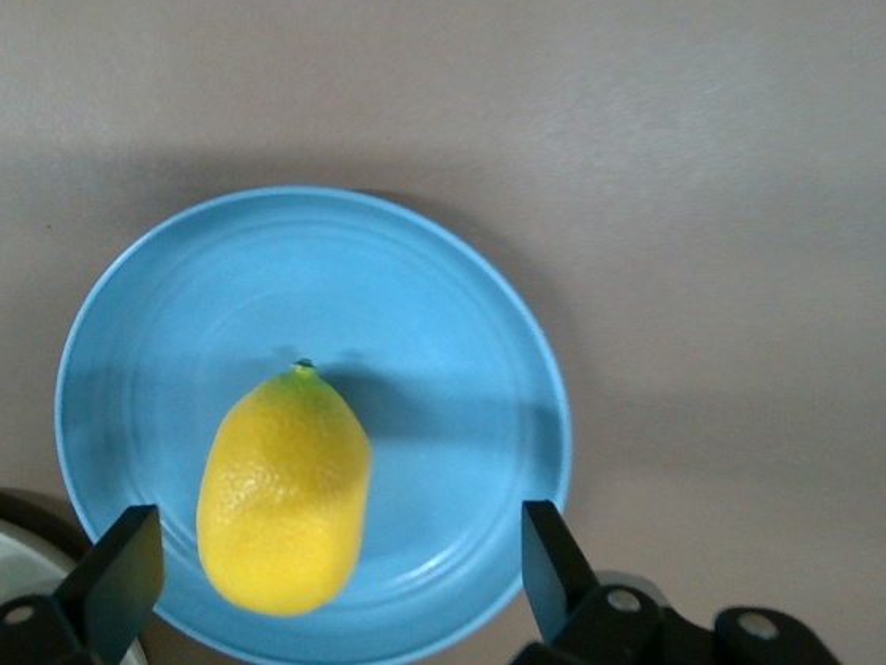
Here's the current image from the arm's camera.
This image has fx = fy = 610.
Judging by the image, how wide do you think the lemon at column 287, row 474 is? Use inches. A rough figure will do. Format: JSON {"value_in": 2}
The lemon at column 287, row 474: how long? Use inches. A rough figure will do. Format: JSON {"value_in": 3}
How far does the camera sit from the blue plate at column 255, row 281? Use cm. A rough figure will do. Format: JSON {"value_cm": 24}
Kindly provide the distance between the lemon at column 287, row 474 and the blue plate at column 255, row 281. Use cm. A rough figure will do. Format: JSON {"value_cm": 8}
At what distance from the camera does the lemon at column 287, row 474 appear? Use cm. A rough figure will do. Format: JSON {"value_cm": 20}
